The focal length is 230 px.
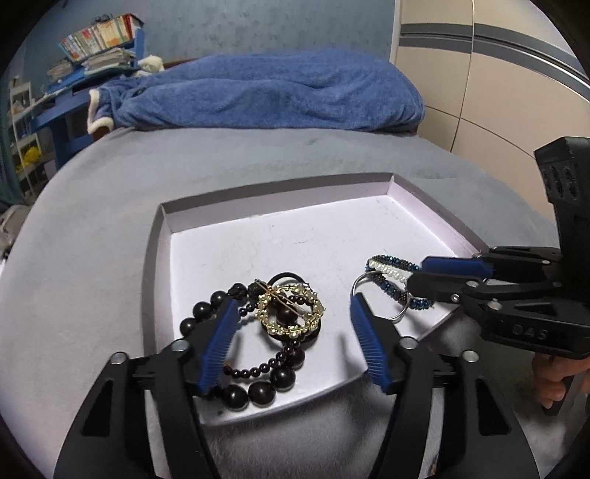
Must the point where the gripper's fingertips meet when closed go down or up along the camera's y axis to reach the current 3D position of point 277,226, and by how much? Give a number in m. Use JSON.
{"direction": "up", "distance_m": 0.052}

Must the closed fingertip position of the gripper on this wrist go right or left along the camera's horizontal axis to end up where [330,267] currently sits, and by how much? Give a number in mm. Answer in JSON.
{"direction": "right", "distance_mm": 30}

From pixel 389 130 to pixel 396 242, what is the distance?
805 millimetres

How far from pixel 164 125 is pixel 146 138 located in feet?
0.462

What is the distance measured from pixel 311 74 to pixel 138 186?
84.7 centimetres

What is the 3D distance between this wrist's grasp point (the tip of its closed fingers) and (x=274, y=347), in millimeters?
32

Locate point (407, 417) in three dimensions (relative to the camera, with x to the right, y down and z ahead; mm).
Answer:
(30, 47, 42)

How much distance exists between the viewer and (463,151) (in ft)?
3.509

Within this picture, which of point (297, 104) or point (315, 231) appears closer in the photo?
point (315, 231)

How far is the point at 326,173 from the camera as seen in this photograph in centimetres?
36.1

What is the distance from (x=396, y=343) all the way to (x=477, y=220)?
360 mm

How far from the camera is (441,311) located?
15.6 centimetres

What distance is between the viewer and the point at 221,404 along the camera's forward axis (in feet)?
0.320

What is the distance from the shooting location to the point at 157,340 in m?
0.102

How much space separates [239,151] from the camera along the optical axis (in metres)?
0.423

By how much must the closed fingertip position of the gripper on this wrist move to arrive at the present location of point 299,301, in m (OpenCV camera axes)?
(0.003, 0.001, 0.008)

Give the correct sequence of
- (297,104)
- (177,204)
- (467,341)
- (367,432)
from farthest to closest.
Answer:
(297,104), (177,204), (467,341), (367,432)

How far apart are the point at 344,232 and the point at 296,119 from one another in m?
0.676

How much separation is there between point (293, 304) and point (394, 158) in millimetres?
502

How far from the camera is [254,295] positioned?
0.150 m

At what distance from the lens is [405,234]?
234 millimetres

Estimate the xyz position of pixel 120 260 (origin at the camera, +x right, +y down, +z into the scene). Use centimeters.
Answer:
(-17.0, 1.7, 17.2)

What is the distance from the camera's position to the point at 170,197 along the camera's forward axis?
0.268 metres

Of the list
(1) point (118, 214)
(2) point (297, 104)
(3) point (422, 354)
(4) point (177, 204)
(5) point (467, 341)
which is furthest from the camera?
(2) point (297, 104)

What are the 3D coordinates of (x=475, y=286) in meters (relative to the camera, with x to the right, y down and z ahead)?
(0.104, 0.025, 0.098)

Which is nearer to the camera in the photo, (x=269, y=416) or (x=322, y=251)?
(x=269, y=416)

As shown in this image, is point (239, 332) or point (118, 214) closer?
point (239, 332)
